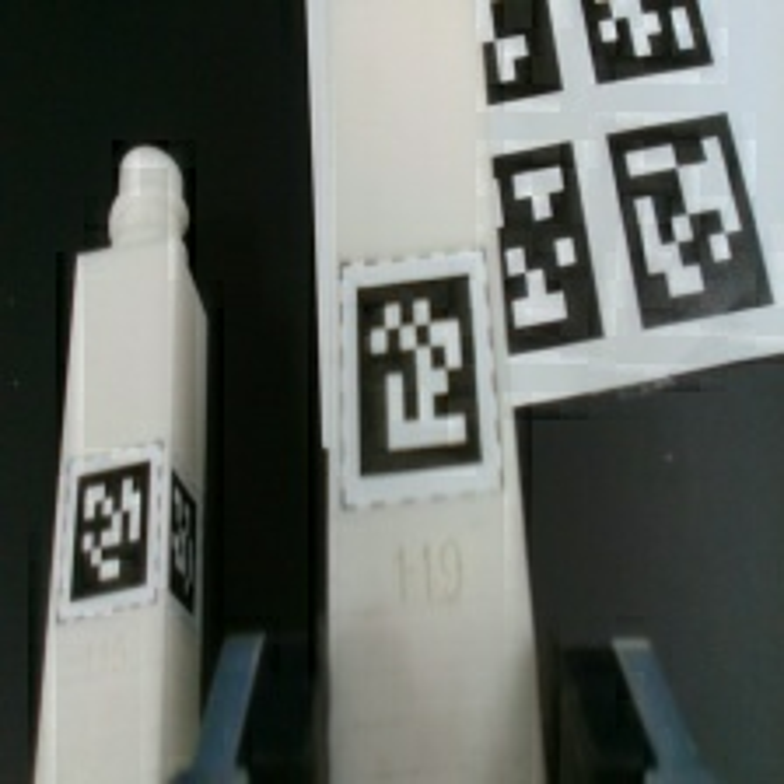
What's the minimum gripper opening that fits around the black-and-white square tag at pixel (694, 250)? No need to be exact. Close to 5 cm.
